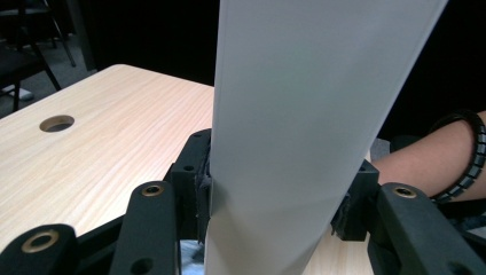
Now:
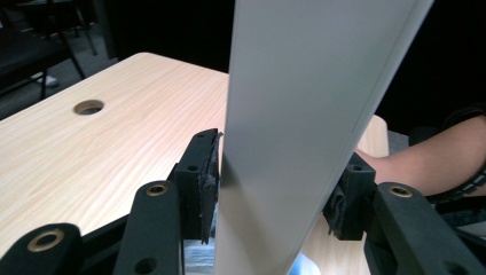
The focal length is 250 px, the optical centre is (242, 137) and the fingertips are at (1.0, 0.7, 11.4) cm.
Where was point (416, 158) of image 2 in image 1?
[402, 162]
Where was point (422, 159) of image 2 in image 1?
[408, 163]
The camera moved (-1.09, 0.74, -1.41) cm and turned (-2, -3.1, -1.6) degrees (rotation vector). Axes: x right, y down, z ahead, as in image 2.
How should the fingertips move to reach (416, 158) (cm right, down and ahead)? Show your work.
Match in image 1: (402, 162)
Lens distortion: small
Corrected for the turn = (402, 162) rotated by (2, 3.1, 1.6) degrees = (421, 159)
Disparity in x = 421 − 416 = 5 px, too small to triangulate
Depth ≈ 28.4 cm
Right of the camera ≈ 20.0 cm
Down from the camera ≈ 2.4 cm
From the fingertips = (right, down, depth) − fingertips = (20.0, 2.4, 28.4) − (1.0, 0.7, 11.4) = (19.0, 1.7, 17.0) cm
Between the fingers? no
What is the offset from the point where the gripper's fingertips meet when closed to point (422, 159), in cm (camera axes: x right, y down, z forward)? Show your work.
Match in image 1: (408, 163)
Lens distortion: small
Corrected for the turn = (408, 163) rotated by (2, 3.1, 1.6) degrees = (427, 160)
Disparity in x = 427 − 422 = 5 px, too small to triangulate
Depth ≈ 28.2 cm
Right of the camera ≈ 20.5 cm
Down from the camera ≈ 2.5 cm
From the fingertips = (right, down, depth) − fingertips = (20.5, 2.5, 28.2) − (1.0, 0.7, 11.4) = (19.5, 1.8, 16.8) cm
Between the fingers? no
